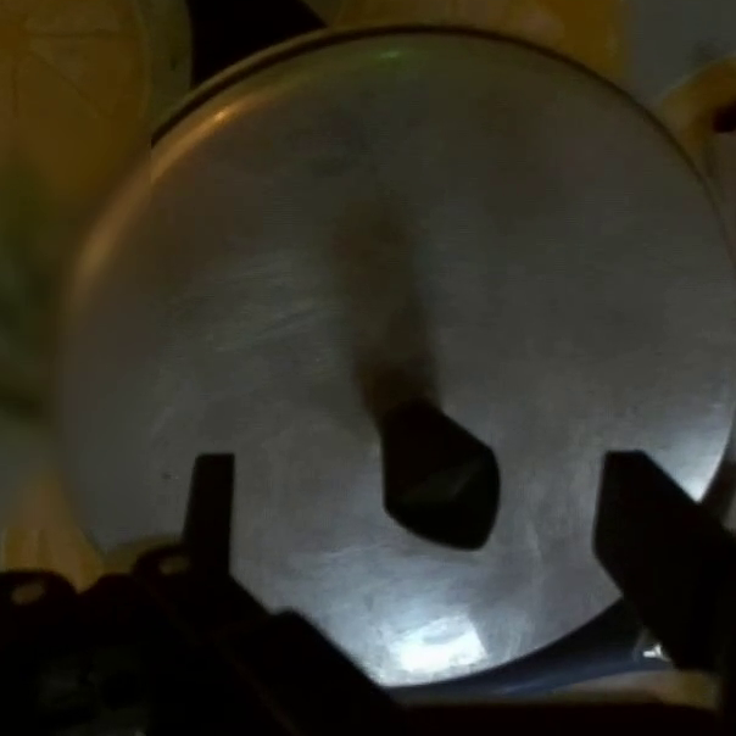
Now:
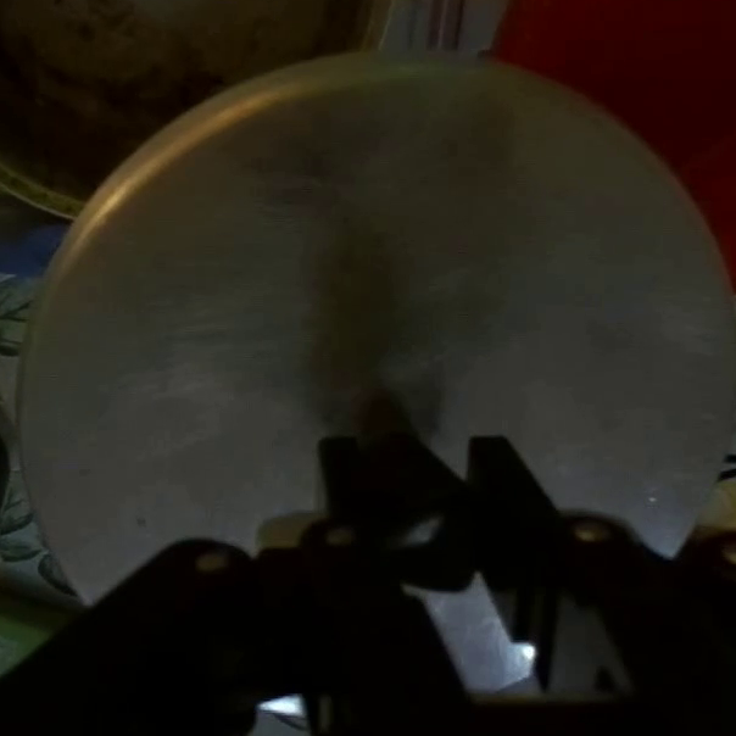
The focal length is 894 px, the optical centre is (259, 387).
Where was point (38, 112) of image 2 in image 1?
hidden
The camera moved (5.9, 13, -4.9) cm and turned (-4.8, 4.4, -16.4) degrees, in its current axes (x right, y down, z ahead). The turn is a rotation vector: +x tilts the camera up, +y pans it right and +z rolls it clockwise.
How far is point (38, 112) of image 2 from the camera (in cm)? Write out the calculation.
Same point in image 1: hidden, so can't triangulate
Estimated depth ≈ 33.1 cm
